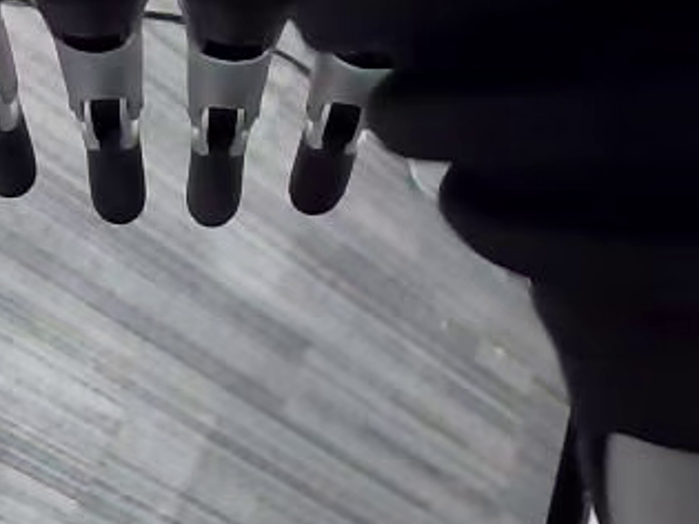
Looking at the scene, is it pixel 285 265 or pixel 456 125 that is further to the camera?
pixel 285 265

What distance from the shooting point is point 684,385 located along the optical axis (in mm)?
70

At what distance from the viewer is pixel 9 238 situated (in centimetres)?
58.3

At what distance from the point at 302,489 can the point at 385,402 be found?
0.143 meters

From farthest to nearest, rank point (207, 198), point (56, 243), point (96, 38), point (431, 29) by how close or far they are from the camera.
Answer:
point (56, 243)
point (207, 198)
point (96, 38)
point (431, 29)

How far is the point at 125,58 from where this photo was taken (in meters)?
0.119

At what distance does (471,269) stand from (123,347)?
47.1cm

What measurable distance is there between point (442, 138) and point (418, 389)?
29.81 inches

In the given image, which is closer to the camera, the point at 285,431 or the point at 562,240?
the point at 562,240

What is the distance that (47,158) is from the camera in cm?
62.2

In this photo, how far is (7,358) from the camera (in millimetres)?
555

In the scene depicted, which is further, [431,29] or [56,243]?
[56,243]

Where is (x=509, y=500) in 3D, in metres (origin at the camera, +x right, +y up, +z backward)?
(0.189, -0.289, -0.835)

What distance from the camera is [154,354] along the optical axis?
2.083 feet

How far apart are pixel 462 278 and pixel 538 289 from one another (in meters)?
0.821

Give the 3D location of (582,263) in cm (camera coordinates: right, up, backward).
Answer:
(2.1, 0.0, -6.5)

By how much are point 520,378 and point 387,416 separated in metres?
0.216

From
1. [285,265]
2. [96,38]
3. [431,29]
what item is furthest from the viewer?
[285,265]

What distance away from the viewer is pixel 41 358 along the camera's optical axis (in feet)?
1.878

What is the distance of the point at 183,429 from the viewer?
2.074ft

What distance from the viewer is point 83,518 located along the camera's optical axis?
0.558 metres

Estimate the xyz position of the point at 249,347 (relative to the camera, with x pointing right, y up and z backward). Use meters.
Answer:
(-0.107, -0.090, -0.695)

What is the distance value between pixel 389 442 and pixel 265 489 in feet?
0.536
